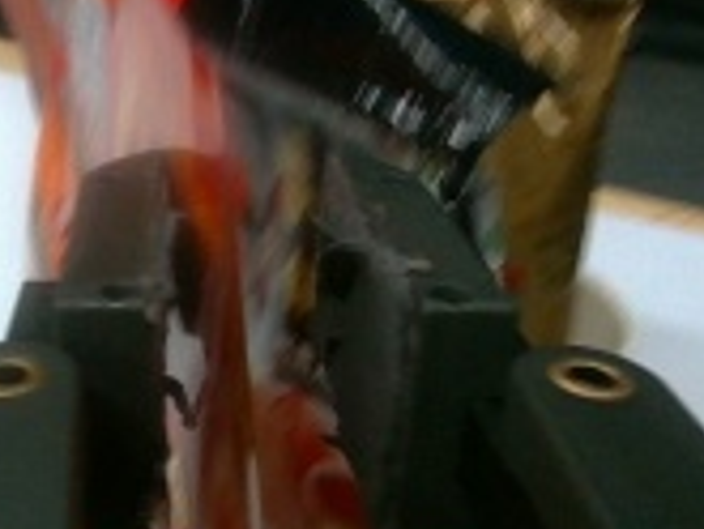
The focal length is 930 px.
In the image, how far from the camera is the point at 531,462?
7.0 cm

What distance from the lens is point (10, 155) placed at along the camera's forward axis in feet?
1.718

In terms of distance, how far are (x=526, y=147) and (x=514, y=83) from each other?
8.4cm

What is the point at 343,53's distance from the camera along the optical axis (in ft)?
0.604

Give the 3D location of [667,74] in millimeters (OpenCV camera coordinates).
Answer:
(563, -354, 1835)

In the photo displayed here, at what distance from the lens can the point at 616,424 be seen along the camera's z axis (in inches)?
2.76

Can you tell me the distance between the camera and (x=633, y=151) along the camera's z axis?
1.655m

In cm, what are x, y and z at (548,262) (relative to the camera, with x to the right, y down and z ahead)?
(4.9, -0.1, 25.9)

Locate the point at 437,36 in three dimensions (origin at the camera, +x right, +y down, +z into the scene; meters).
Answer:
(0.015, -0.042, 0.173)

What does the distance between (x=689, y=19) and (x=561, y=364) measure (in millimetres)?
2091

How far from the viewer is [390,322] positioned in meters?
0.083

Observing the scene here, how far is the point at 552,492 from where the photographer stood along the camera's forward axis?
6.7cm

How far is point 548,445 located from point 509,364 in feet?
0.040

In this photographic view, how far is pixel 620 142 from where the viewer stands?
1.669 m

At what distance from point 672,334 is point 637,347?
0.017 metres

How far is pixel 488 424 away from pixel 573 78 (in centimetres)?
18.5

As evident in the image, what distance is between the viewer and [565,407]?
7.1 cm
